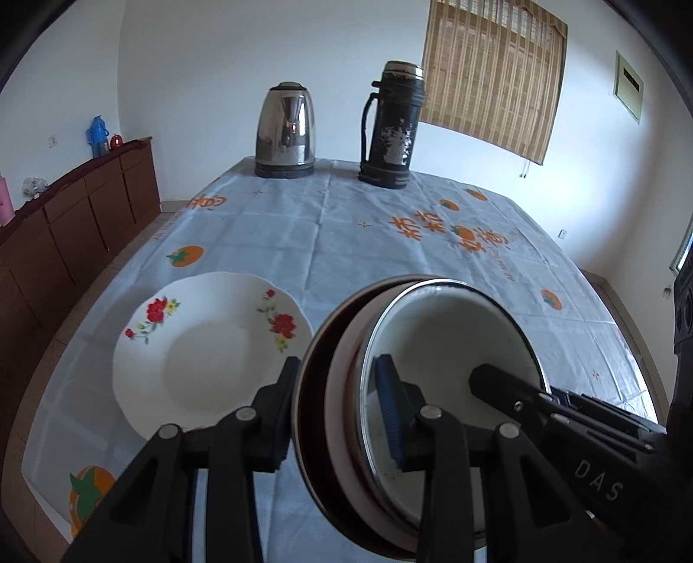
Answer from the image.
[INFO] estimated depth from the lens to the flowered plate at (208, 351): 22.5 cm
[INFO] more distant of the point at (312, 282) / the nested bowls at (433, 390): the point at (312, 282)
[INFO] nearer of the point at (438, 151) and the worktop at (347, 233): the worktop at (347, 233)
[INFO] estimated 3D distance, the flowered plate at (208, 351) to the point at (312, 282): 15.2 cm
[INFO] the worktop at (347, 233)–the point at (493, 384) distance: 34.6 cm
